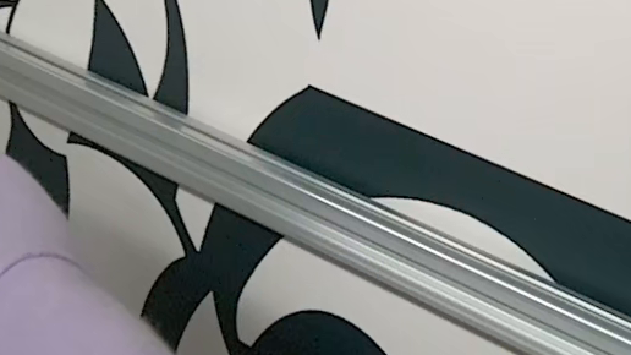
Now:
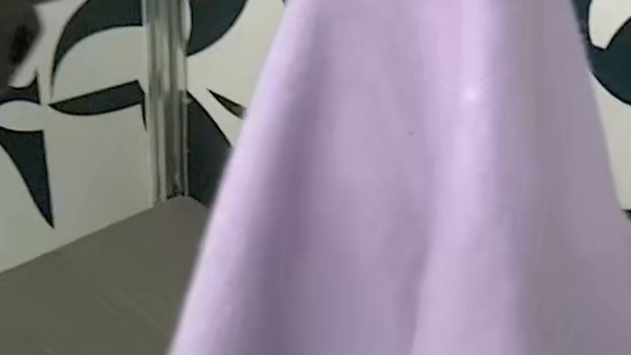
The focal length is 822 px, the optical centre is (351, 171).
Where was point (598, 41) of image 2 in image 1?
[244, 337]
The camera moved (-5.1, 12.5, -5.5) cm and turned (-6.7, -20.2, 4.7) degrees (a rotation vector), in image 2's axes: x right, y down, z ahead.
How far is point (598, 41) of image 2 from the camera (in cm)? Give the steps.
Same point in image 1: (244, 337)
Lens distortion: small, but non-square pixels can throw off triangulation
Depth by eye ≈ 59.6 cm
